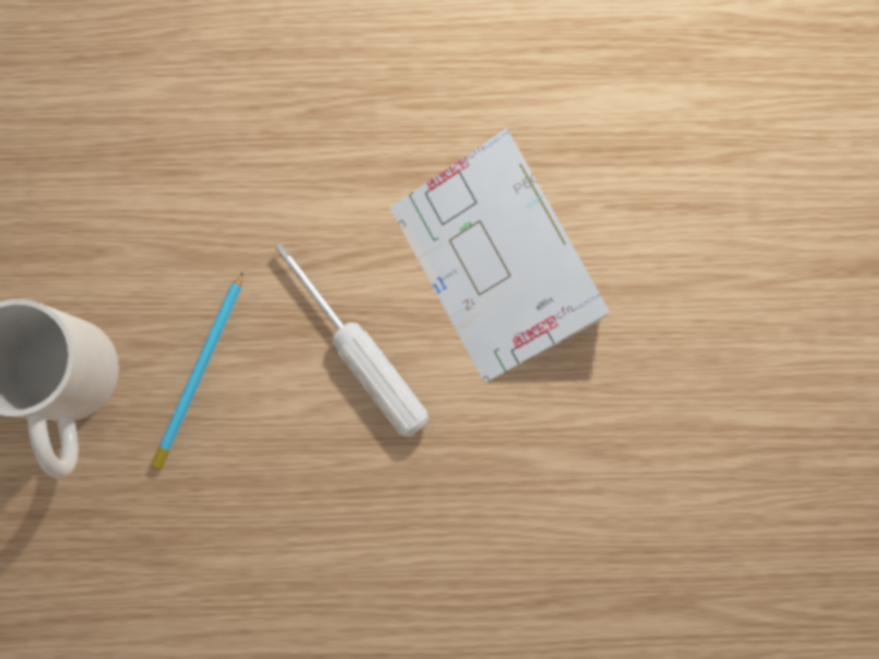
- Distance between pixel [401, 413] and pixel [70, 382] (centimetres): 19.5
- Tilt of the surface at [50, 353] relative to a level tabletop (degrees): 0
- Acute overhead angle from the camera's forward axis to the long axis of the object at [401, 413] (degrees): 34
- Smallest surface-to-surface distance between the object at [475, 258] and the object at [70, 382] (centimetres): 19.8
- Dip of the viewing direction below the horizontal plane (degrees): 83
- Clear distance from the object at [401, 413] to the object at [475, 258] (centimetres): 4.2
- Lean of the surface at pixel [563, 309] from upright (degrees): 62
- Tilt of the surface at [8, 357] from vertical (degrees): 0
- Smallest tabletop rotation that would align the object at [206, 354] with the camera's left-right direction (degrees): 67
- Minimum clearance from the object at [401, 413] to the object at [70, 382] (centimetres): 12.1
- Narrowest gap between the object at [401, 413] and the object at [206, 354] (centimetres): 2.7
